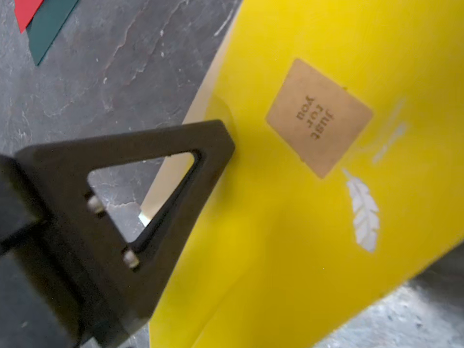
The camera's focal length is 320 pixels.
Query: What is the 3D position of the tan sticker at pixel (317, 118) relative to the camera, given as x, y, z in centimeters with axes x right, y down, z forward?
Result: [3.5, -1.9, 11.2]
